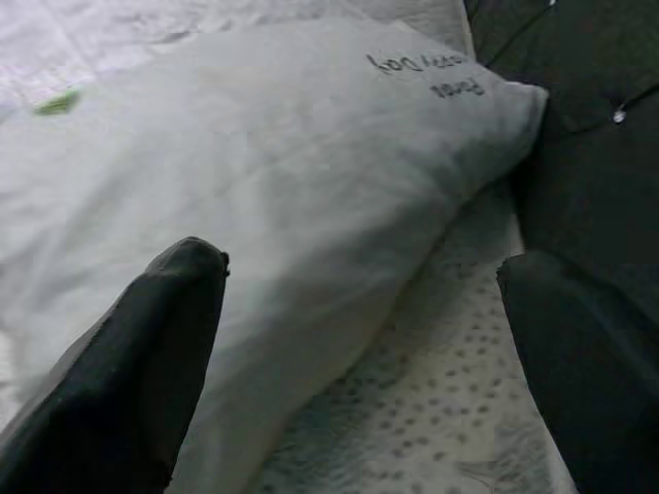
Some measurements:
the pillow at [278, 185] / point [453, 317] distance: 22.7 centimeters
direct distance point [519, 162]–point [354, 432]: 37.1 centimeters
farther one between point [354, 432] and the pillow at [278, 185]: point [354, 432]
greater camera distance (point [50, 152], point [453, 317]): point [453, 317]
